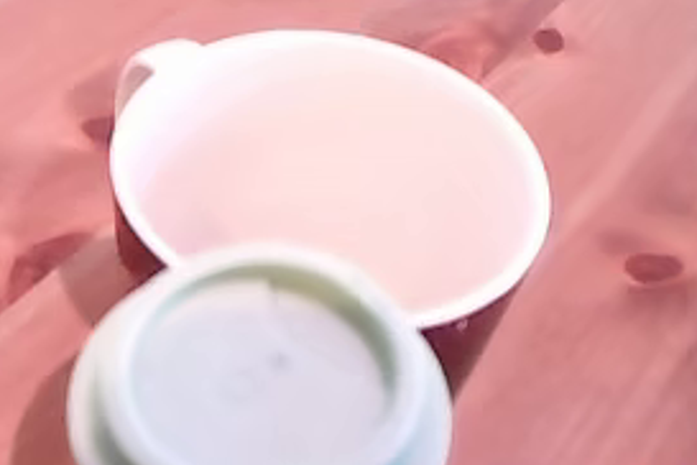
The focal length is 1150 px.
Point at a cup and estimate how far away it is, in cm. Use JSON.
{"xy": [427, 190], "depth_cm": 24.5}
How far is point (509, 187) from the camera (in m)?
0.22
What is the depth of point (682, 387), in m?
0.29
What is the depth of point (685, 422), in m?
0.28
